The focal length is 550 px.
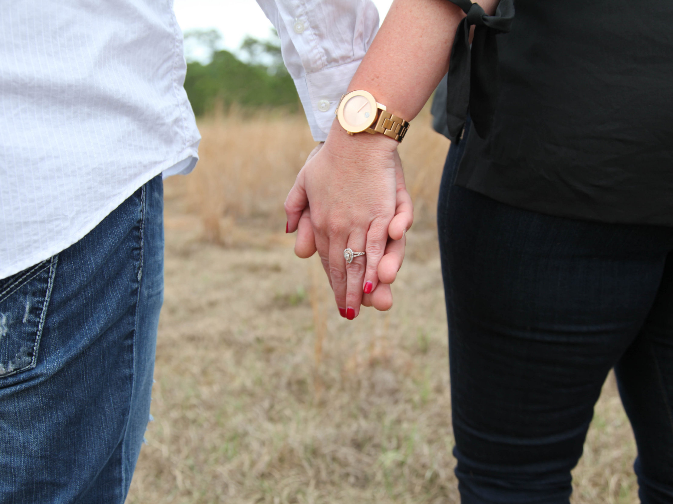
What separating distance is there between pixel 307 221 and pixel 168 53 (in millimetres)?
259

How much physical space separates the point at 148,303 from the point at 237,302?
2279mm

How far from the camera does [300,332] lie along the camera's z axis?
8.32ft

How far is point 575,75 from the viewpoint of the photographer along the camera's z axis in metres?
0.61

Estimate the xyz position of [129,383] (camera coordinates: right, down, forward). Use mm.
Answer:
(-239, 152, 634)

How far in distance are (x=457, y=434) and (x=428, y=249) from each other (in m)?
3.07

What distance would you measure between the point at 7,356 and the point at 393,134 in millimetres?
461

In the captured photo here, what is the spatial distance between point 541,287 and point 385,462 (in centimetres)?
111

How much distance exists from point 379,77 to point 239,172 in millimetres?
4398

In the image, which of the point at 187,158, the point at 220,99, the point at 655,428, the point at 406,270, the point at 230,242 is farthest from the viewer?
the point at 220,99

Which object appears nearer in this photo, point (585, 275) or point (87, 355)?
point (87, 355)

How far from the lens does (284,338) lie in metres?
2.47

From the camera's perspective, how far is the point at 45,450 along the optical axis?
572 mm

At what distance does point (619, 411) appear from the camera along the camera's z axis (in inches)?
76.8

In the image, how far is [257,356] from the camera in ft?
7.62

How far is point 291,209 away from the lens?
723 millimetres

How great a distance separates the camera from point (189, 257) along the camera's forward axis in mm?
3856

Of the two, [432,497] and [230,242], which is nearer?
[432,497]

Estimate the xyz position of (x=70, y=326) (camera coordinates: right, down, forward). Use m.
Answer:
(-0.27, 0.08, 0.55)

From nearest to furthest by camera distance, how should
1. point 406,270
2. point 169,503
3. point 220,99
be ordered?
point 169,503 < point 406,270 < point 220,99

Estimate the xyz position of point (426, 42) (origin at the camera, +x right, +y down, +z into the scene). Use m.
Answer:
(0.10, -0.23, 0.61)

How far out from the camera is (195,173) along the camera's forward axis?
14.0ft

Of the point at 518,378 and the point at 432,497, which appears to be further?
the point at 432,497
